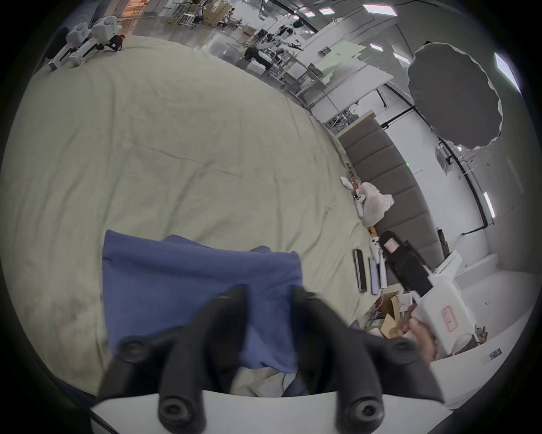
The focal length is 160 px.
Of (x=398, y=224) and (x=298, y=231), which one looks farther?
(x=398, y=224)

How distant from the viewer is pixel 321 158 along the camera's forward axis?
2.100 ft

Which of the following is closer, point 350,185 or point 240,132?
point 240,132

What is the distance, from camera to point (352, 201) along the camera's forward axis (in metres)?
0.698

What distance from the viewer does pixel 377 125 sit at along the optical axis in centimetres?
85.0

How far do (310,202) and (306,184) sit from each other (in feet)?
0.210

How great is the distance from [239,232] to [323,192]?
36.5 cm

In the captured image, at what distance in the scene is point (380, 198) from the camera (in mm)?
635

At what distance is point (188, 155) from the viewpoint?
0.793ft

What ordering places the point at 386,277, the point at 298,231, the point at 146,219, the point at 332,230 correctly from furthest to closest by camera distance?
the point at 386,277, the point at 332,230, the point at 298,231, the point at 146,219

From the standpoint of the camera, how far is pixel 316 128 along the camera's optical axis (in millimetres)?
844

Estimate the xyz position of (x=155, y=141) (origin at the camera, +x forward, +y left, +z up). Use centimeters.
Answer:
(20.6, 19.6, 12.8)

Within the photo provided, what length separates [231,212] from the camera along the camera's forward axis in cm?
25.9

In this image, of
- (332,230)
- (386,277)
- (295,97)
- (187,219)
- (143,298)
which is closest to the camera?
(143,298)

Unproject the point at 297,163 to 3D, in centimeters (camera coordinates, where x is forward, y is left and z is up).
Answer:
(48.2, -8.3, 17.0)

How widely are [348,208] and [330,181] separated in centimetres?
14.2

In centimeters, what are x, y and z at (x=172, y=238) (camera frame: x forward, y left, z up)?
(17.7, 12.5, -2.7)

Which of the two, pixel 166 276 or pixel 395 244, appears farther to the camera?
pixel 395 244

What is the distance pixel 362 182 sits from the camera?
0.921m

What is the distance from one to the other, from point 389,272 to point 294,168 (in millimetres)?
770

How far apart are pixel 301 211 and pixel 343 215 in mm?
258

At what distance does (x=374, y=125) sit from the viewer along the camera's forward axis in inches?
34.09

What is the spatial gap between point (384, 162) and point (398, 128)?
821.2 cm
